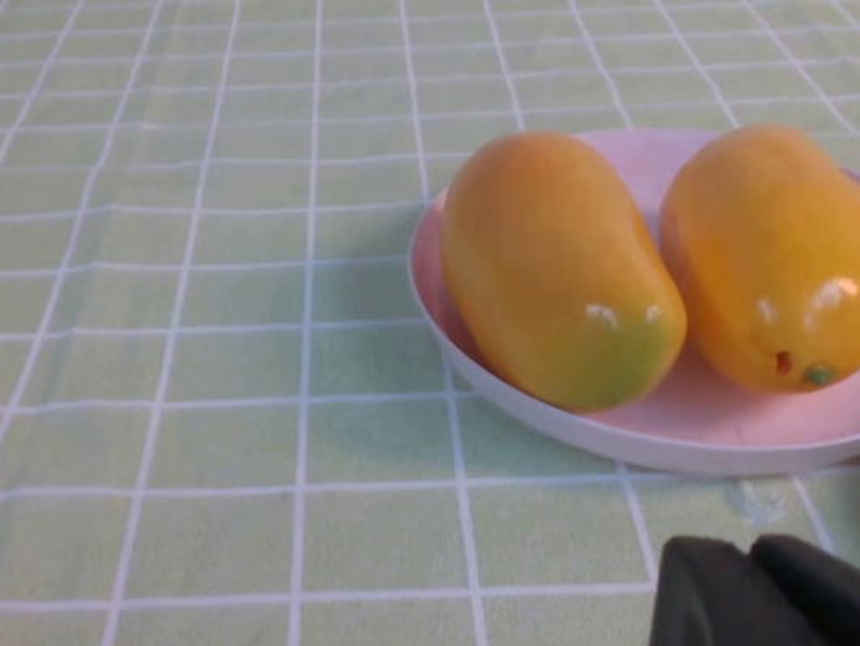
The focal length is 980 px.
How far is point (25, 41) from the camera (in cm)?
55.9
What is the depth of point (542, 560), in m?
0.27
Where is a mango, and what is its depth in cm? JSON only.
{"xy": [560, 284], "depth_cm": 27.2}
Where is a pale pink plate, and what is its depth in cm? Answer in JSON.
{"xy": [696, 426], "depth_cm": 30.0}
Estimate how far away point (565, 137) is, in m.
0.32
